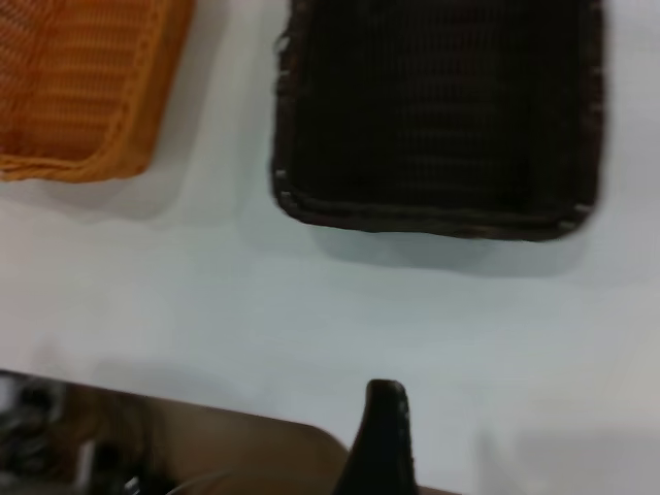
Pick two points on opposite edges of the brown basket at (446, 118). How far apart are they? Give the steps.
Physical size ≈ 20.5 cm
Edge pixels: (276, 120), (602, 120)
Size in pixels = 602 - 276 = 326 px
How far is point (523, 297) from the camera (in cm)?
43.1
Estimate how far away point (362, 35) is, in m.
0.499
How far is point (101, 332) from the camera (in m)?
0.506
